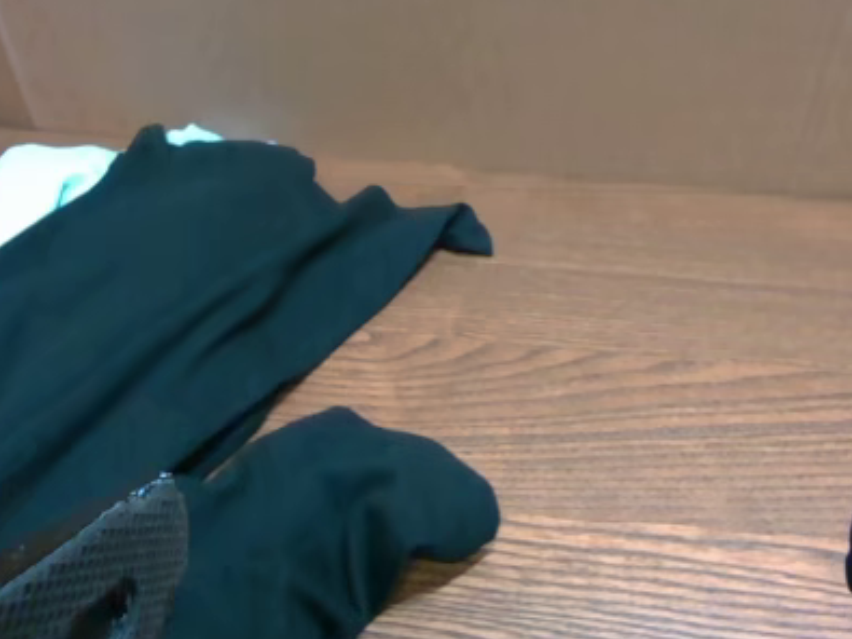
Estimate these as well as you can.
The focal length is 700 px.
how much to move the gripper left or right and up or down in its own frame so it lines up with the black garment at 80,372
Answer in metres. In gripper coordinates, pointing the fingers straight at the black garment at 80,372 calls for a shift of 0.202 metres left and 0.112 metres down.
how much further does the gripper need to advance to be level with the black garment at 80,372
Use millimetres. To be level with the black garment at 80,372, the gripper must still advance 193 millimetres.
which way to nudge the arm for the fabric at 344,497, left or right To grasp the fabric at 344,497, the jaws have to slide left.
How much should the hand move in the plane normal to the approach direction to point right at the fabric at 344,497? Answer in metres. The alignment correction needed for the fabric at 344,497 in the end effector's frame is 0.067 metres left and 0.125 metres down.
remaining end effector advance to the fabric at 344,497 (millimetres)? The approach-axis offset between the TCP and the fabric at 344,497 is 129 millimetres.
